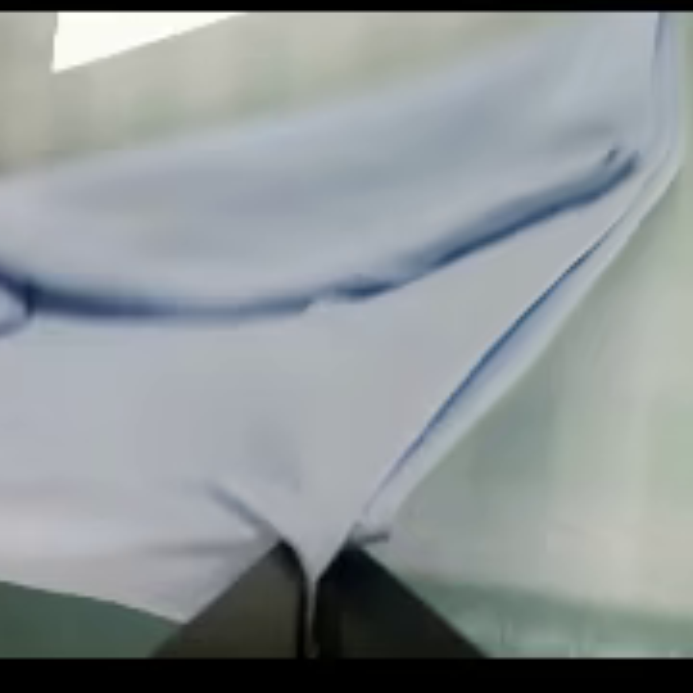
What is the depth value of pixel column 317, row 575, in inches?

6.9 in.

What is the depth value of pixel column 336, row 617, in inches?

6.3 in.

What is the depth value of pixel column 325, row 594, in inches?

6.8 in.

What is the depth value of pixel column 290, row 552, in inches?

7.0 in.

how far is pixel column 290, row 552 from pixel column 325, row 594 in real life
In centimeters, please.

1.2 cm.

